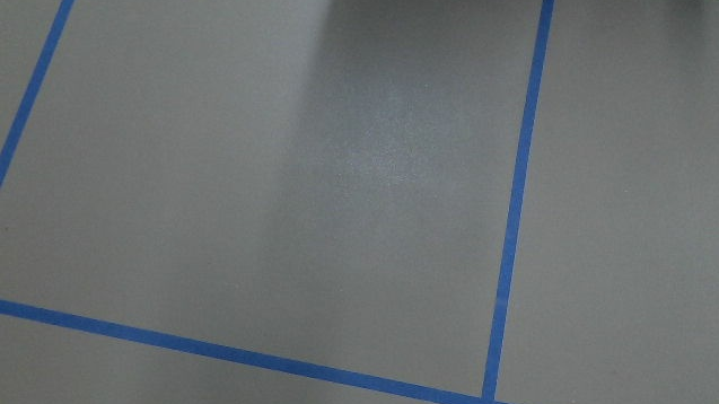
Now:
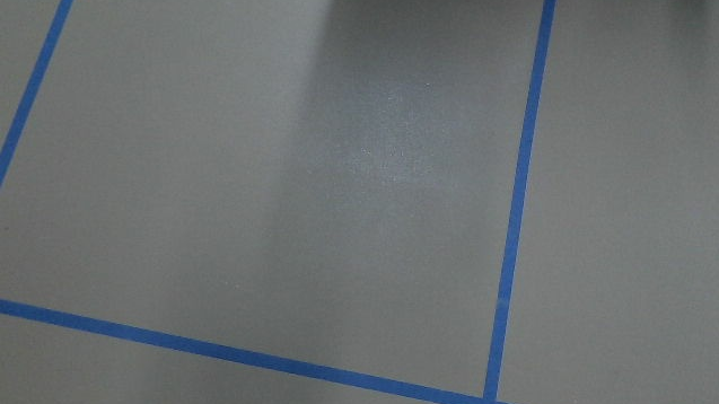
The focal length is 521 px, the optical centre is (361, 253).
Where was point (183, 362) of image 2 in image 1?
[182, 362]
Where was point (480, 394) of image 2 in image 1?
[479, 394]
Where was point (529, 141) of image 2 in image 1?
[528, 142]
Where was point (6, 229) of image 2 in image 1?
[6, 230]
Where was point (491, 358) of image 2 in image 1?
[490, 358]
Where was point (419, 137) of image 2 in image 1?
[418, 138]
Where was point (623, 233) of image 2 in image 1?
[621, 233]
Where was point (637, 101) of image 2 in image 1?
[634, 102]
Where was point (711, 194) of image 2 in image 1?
[709, 195]
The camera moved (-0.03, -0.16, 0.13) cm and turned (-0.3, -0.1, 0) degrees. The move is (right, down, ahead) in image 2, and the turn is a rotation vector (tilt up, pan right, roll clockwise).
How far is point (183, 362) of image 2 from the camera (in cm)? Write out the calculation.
Match in image 1: (182, 362)
Lens distortion: small
Corrected for the turn = (182, 362) rotated by (0.3, 0.1, 0) degrees = (183, 359)
Shift in y = 359 - 362 = -3 px, too small to triangulate
Depth by eye: about 37.9 cm
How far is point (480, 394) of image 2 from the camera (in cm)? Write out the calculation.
Match in image 1: (479, 394)
Lens distortion: small
Corrected for the turn = (479, 394) rotated by (0.3, 0.1, 0) degrees = (480, 391)
Shift in y = 391 - 394 = -3 px, too small to triangulate
Depth by eye: about 38.7 cm
